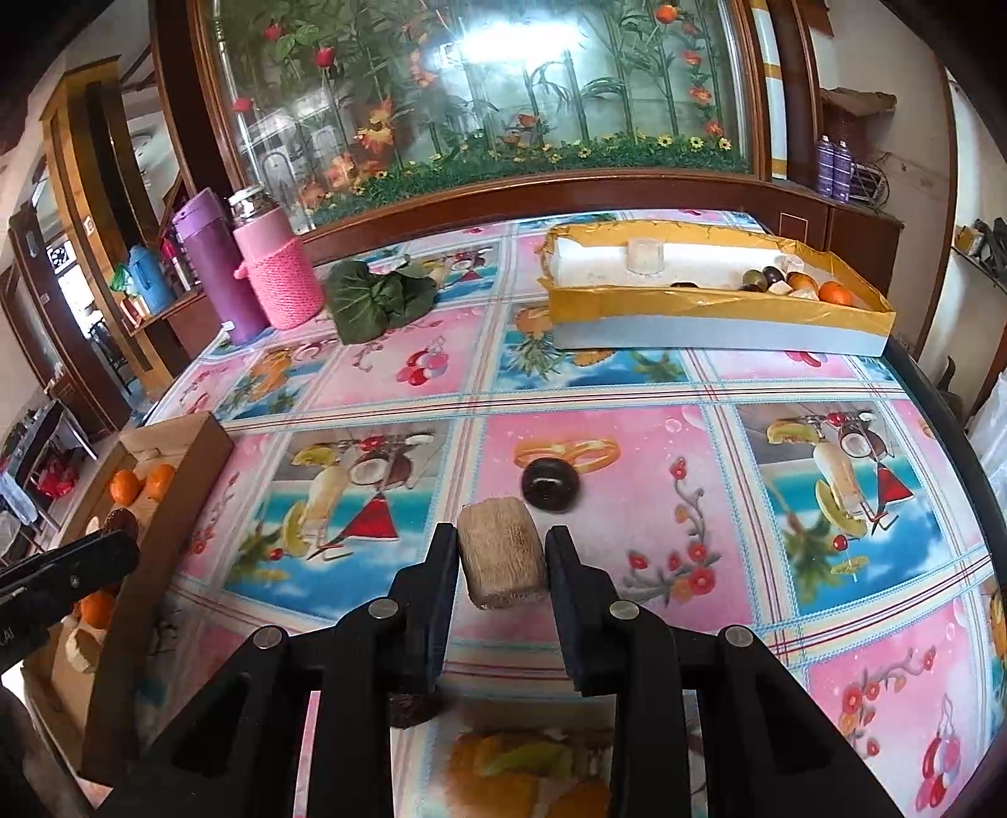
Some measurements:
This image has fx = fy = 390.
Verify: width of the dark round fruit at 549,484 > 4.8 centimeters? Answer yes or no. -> no
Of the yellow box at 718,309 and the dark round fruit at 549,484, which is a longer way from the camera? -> I think the yellow box.
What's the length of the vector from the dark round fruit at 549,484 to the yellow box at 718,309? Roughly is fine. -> 16 centimeters or so.
